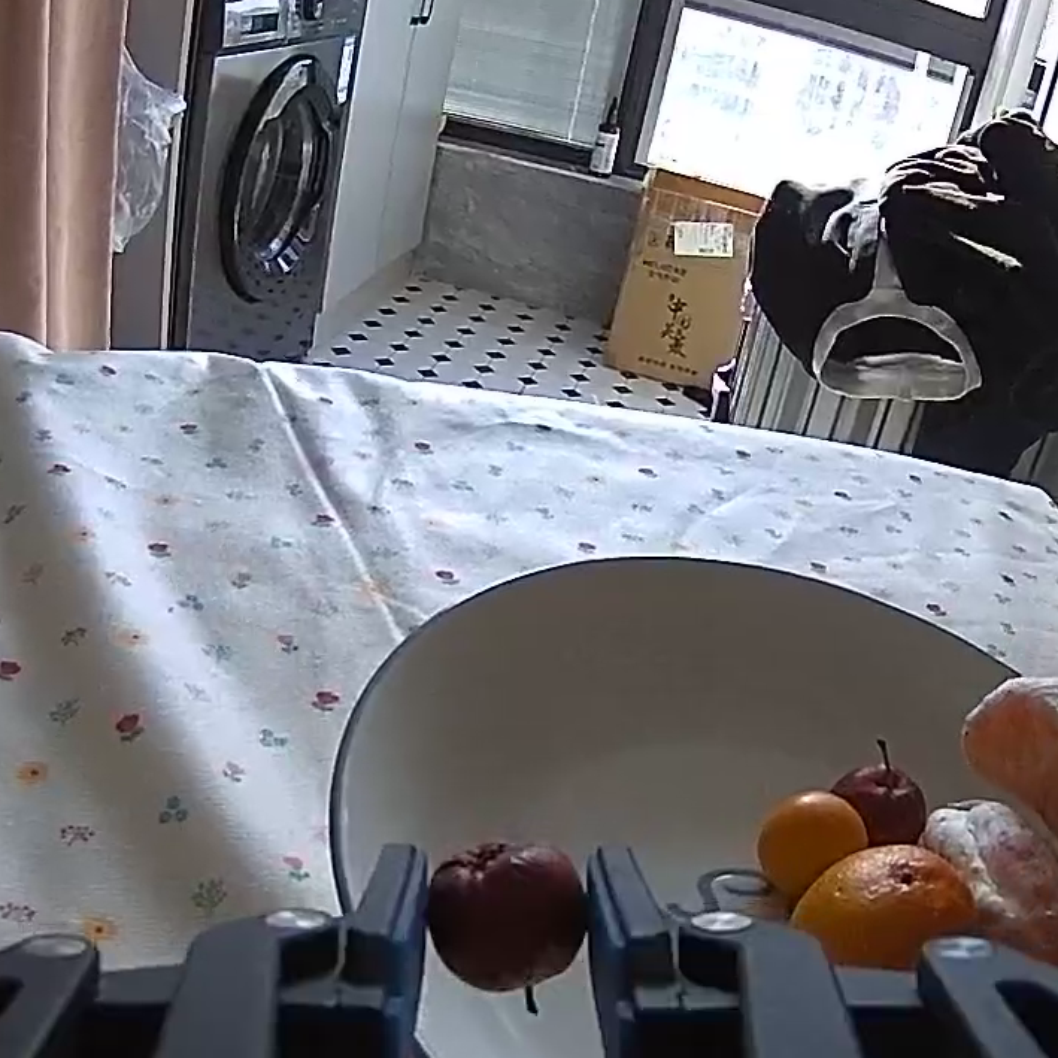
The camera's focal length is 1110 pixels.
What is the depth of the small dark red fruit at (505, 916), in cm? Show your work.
Actual size ≈ 2.0 cm
Edge pixels: (496, 994), (515, 843)
Size in pixels = √((515 − 496)² + (994 − 843)²) = 152 px
Depth = focal length × actual size ÷ size in pixels = 1110 × 2.0 ÷ 152 = 14.6 cm
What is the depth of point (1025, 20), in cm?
208.0
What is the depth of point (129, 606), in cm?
28.5
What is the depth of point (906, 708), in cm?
29.1
